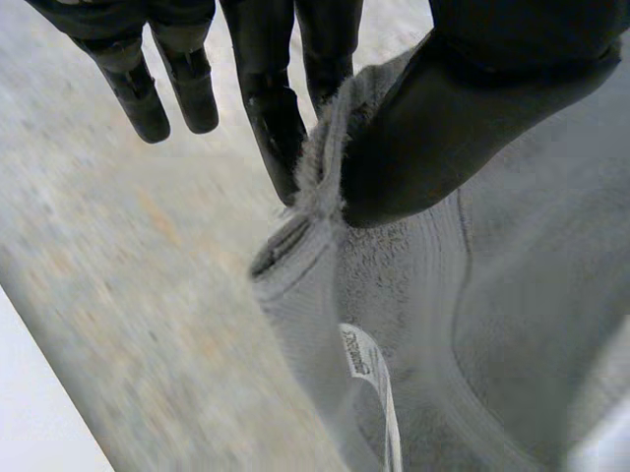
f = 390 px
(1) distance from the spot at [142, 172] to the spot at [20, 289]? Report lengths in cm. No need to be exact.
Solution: Roughly 23 cm
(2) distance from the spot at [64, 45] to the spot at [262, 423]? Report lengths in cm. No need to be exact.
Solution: Roughly 67 cm
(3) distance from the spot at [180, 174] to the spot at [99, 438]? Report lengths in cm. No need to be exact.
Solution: Roughly 37 cm
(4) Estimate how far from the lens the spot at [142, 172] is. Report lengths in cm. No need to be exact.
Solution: Roughly 58 cm
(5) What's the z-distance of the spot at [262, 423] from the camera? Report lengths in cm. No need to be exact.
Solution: Roughly 50 cm
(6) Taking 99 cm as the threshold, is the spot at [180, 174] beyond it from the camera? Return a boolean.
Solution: False
